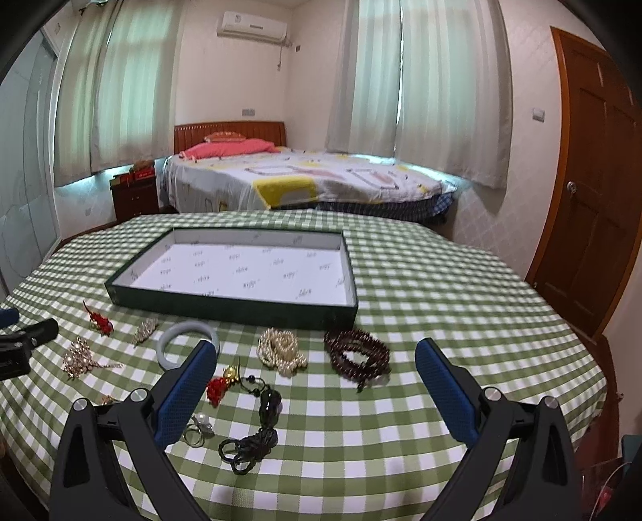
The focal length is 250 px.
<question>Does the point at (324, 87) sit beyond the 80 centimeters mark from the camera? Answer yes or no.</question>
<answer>yes</answer>
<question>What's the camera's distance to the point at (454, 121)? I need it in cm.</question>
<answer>119.1</answer>
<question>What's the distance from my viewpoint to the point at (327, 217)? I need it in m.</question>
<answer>0.643</answer>
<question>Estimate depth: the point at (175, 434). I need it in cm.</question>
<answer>6.2</answer>
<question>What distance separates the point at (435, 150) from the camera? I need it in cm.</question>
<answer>138.5</answer>
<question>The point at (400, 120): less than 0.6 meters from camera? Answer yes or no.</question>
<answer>no</answer>
